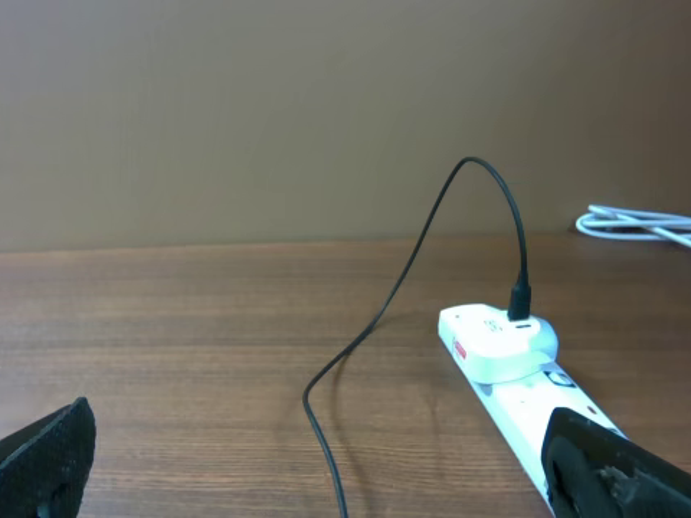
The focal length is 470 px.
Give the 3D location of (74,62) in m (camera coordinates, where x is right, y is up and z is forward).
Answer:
(-0.318, 0.230, 0.525)

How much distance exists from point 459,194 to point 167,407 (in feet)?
1.405

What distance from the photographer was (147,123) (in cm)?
55.8

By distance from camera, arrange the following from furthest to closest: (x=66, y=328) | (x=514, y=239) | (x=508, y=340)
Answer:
(x=514, y=239) → (x=66, y=328) → (x=508, y=340)

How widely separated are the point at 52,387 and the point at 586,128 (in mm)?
626

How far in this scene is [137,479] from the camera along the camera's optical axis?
29.6cm

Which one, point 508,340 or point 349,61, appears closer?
point 508,340

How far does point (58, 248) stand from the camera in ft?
2.080

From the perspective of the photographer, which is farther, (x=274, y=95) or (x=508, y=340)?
(x=274, y=95)

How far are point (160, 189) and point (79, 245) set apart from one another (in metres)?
0.153

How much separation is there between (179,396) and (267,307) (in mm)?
141

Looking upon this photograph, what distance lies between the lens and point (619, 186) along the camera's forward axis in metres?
0.604

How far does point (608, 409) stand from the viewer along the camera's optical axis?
0.343 m

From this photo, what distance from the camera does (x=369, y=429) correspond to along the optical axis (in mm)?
330

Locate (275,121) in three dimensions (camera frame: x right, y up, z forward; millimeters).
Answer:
(-85, 166, 560)

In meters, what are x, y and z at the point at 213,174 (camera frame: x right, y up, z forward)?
(-0.169, 0.108, 0.589)

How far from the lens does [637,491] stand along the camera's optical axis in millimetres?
70

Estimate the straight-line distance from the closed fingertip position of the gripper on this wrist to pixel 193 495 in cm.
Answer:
23.8

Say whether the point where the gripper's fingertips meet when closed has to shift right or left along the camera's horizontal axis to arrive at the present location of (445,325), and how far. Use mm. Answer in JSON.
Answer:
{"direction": "right", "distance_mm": 88}

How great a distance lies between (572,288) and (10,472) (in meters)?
0.513

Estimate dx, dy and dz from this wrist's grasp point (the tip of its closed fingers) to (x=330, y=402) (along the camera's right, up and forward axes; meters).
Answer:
(-0.006, -0.075, 0.261)

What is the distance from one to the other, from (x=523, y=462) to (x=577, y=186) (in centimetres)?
41.7

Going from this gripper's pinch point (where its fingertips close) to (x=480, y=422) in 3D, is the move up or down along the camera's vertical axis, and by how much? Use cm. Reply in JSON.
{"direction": "down", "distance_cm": 8.1}

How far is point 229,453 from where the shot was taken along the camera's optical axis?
0.314 meters

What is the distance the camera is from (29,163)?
1.896ft

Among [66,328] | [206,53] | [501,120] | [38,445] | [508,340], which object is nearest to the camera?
[38,445]

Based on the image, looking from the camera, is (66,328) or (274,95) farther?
(274,95)
